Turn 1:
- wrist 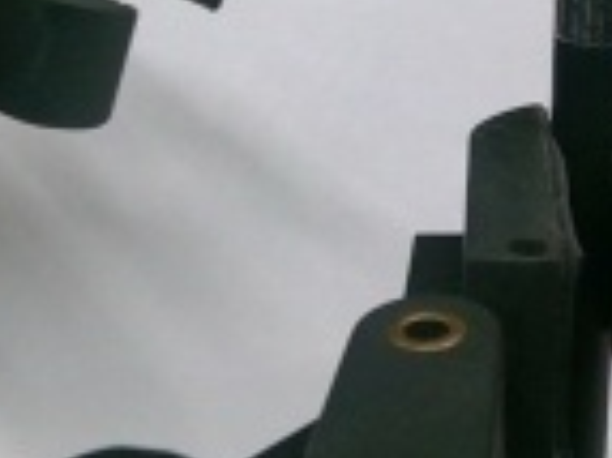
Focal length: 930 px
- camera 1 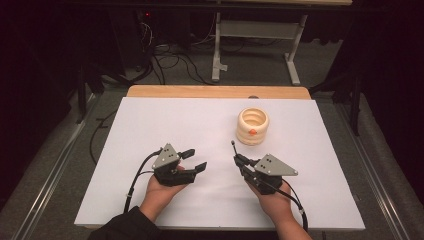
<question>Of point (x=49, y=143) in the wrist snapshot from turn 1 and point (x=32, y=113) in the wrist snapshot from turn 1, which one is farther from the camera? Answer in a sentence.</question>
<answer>Point (x=49, y=143) in the wrist snapshot from turn 1 is more distant.</answer>
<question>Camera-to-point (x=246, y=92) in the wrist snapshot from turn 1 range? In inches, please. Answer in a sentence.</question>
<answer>It's 13 inches away.</answer>
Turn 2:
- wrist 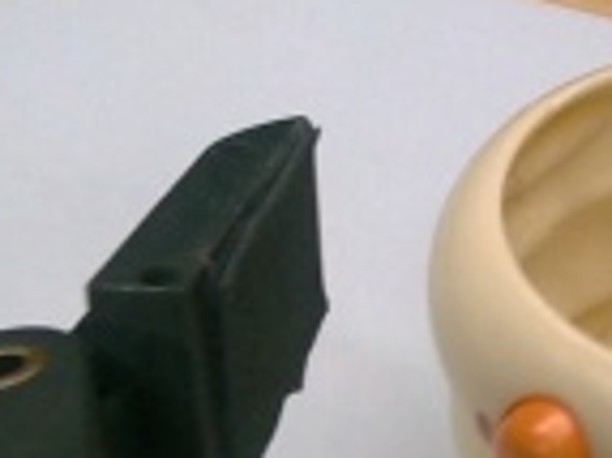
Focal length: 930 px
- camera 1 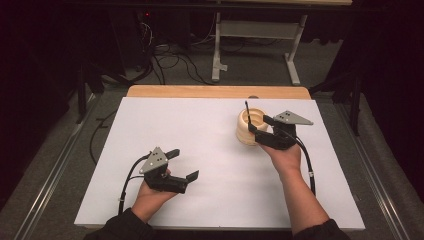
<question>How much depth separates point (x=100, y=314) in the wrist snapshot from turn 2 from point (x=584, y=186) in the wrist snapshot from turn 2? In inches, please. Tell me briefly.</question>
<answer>About 4 inches.</answer>
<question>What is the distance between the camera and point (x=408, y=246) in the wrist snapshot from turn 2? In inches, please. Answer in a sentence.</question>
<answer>It's roughly 11 inches from the lens.</answer>
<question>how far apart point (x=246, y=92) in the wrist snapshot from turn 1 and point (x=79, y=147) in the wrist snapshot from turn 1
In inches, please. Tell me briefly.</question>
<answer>roughly 2 inches</answer>
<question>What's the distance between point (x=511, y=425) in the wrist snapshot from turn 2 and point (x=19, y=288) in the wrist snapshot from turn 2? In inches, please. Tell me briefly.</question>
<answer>Just about 9 inches.</answer>
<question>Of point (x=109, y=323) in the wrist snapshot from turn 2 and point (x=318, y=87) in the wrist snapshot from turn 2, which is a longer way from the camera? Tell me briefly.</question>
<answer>Point (x=318, y=87) in the wrist snapshot from turn 2, by depth.</answer>
